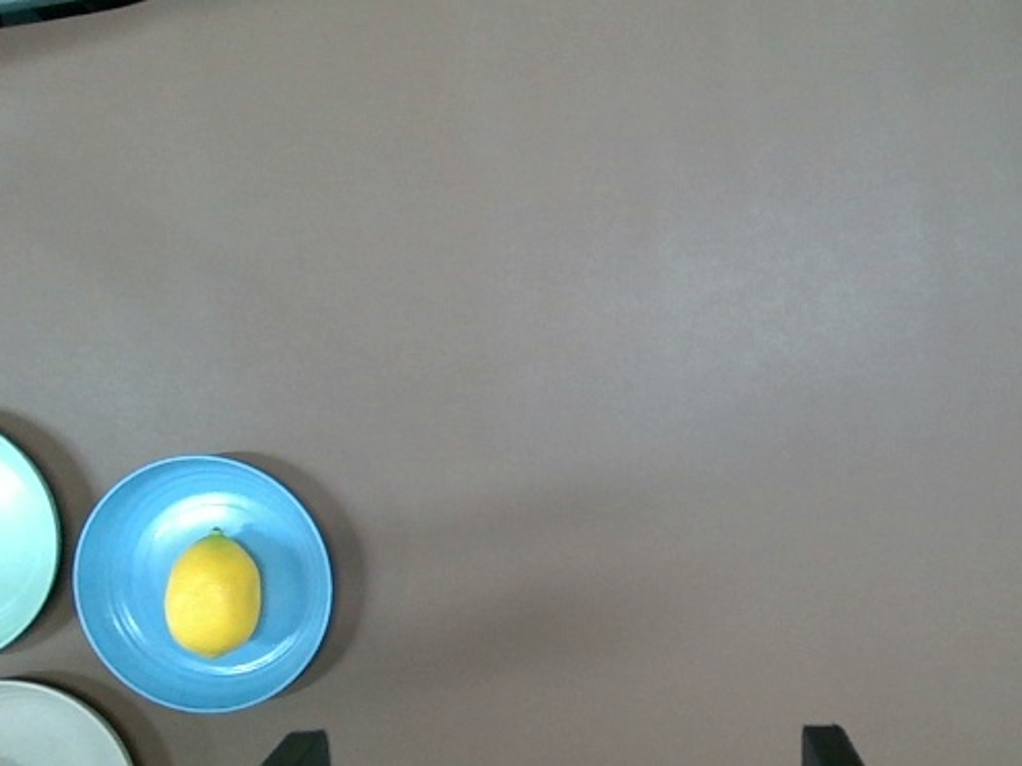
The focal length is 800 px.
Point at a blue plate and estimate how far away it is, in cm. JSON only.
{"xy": [174, 500], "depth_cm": 61.5}
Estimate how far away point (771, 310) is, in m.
0.602
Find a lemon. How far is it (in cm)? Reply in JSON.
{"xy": [211, 603], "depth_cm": 56.4}
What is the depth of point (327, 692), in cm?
63.2
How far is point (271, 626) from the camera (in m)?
0.622
